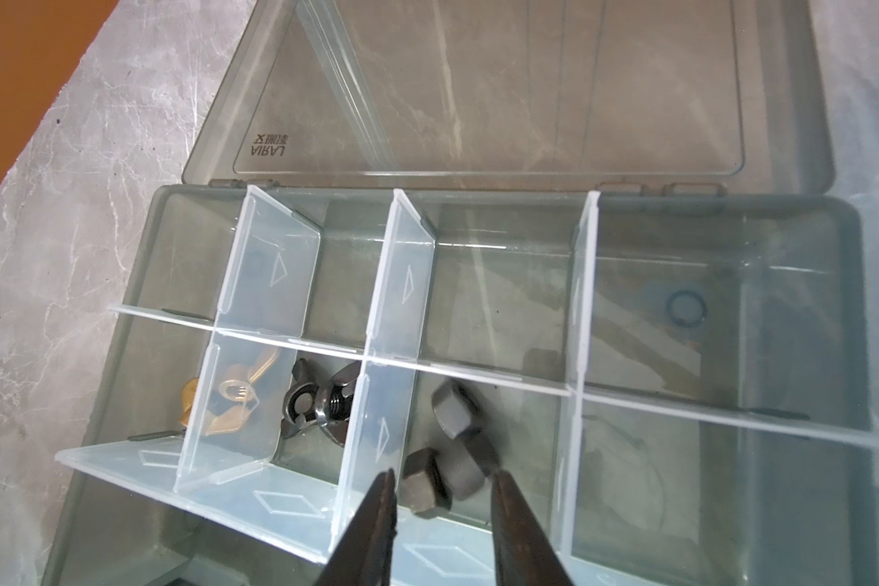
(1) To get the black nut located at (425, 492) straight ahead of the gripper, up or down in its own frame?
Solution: Down
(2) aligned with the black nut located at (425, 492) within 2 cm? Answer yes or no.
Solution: No
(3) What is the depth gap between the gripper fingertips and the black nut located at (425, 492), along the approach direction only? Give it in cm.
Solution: 2.9 cm
